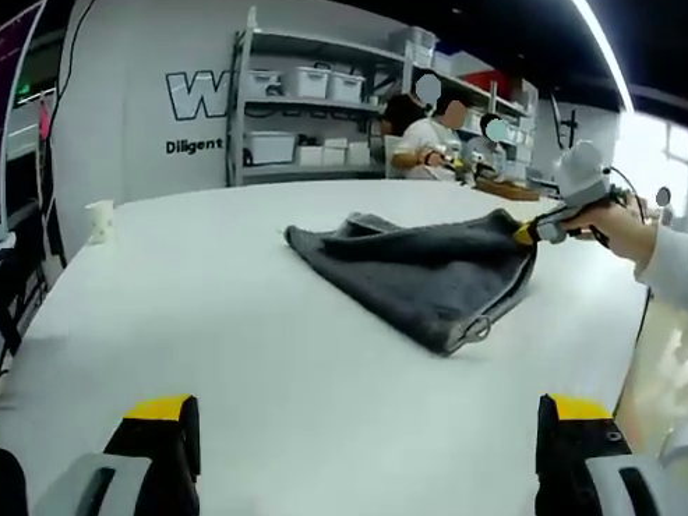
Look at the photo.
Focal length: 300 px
The camera is separated from the spot at pixel <334, 101> by 215.7cm.
Between the spot at pixel <388, 308> and the spot at pixel <159, 94>, the more distant from the lens is the spot at pixel <159, 94>.
The 3D distance between the spot at pixel <388, 308> and the spot at pixel <529, 328> comes to 17.7cm.
From the camera, the spot at pixel <412, 53> is more distant than the spot at pixel <524, 272> by 197.2cm.
The camera is separated from the spot at pixel <529, 328> by 29.6cm.
Straight-line distance, the spot at pixel <524, 272> to the spot at pixel <459, 437>: 29.1cm.
The segment joining the spot at pixel <159, 94> and the spot at pixel <412, 53> has a length of 236.1cm.
The estimated depth of the spot at pixel <459, 437> from the camera is 17.0cm.
